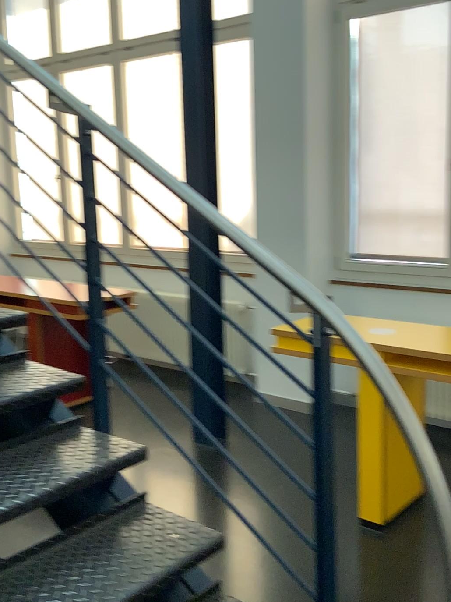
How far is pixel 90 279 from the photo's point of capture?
2.23 metres

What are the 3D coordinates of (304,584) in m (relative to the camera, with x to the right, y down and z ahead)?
(0.32, 1.15, 2.87)

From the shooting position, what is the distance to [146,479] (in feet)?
12.6

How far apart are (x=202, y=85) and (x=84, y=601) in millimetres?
3090

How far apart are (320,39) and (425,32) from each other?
674 mm

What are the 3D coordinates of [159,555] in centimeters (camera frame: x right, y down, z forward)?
(-17, 65, 182)

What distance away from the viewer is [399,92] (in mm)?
4602

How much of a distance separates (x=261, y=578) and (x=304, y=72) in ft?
10.2

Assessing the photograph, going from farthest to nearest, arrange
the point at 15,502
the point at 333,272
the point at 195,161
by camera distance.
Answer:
1. the point at 333,272
2. the point at 195,161
3. the point at 15,502

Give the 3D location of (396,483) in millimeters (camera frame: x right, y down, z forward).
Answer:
(819, 871, 3373)

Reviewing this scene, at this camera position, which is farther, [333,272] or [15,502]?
[333,272]

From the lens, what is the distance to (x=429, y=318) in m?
4.48

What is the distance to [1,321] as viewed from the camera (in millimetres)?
2497

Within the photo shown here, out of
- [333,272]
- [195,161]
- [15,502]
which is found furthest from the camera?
[333,272]

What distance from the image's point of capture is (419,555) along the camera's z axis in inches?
120

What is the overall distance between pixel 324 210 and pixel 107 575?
11.4ft

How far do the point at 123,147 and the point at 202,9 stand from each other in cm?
243

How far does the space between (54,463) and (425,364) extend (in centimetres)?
176

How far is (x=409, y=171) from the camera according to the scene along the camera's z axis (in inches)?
183

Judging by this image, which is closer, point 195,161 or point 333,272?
point 195,161

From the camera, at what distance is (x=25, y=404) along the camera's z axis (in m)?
2.27

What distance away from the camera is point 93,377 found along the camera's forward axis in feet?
7.62
